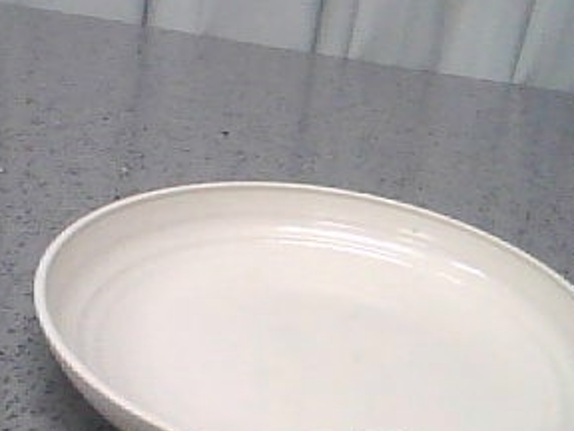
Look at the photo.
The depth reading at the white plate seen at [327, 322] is 36 cm.
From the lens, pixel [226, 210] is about 41 cm away.
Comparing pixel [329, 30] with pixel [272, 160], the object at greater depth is pixel [329, 30].
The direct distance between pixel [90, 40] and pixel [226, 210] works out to 33 cm.
